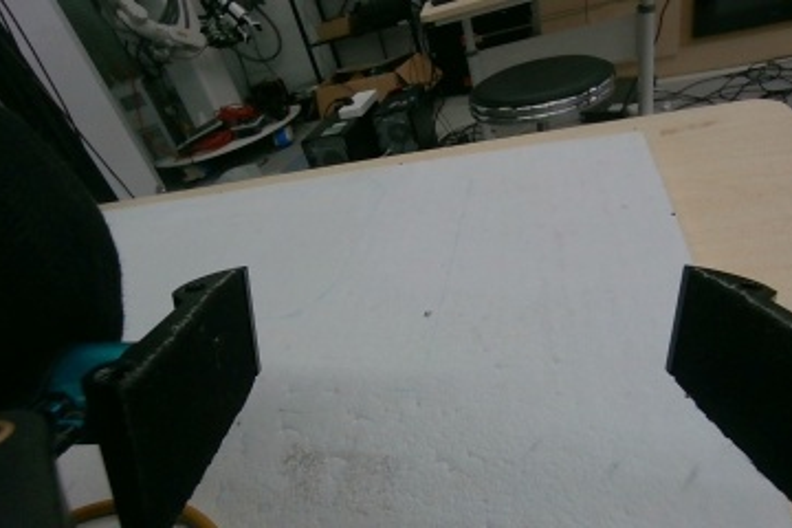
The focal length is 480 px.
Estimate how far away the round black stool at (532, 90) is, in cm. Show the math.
Actual size ≈ 30.4 cm
Edges: (469, 101), (615, 77)
Size in the image = √((615 − 469)² + (101 − 77)²) = 148 px
Distance from the camera = focal length × actual size / size in the image = 480 × 30.4 / 148 = 98.6 cm
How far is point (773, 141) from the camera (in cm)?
33.6
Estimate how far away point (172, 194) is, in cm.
54.3
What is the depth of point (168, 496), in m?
0.07
